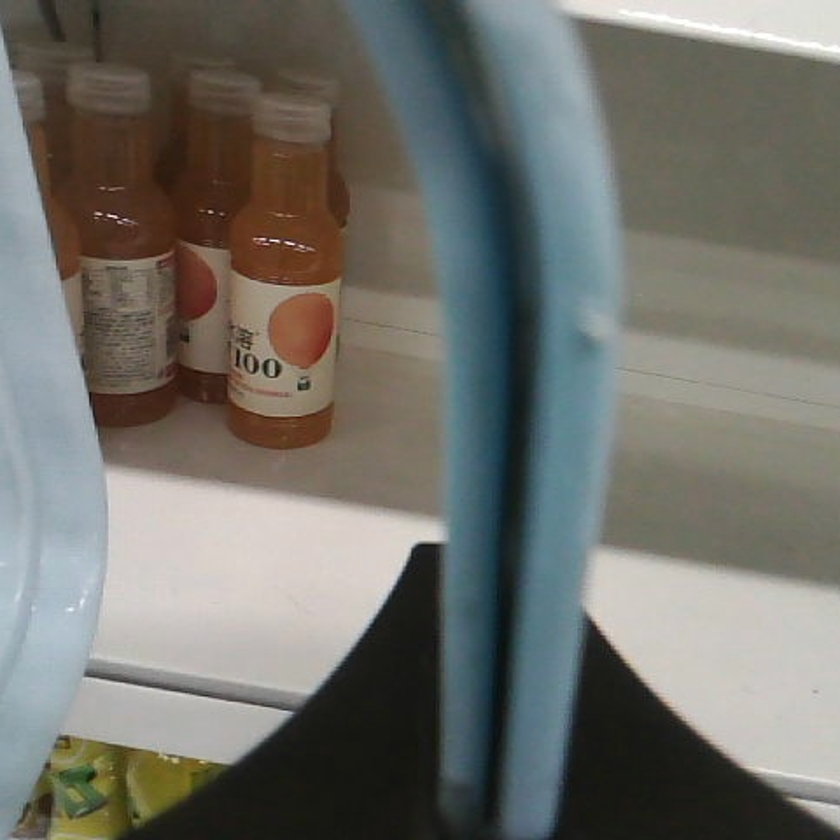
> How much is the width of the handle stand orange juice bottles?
Around 6.2 cm.
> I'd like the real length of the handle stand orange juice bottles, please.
Around 21.3 cm.
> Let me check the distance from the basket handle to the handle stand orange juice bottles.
Around 44.5 cm.
